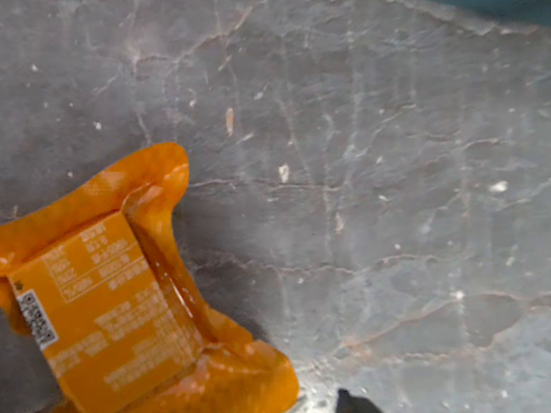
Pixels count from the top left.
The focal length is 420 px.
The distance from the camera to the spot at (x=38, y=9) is ten centimetres.
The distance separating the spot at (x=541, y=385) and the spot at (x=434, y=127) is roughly nine centimetres.
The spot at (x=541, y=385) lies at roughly seventeen centimetres from the camera.
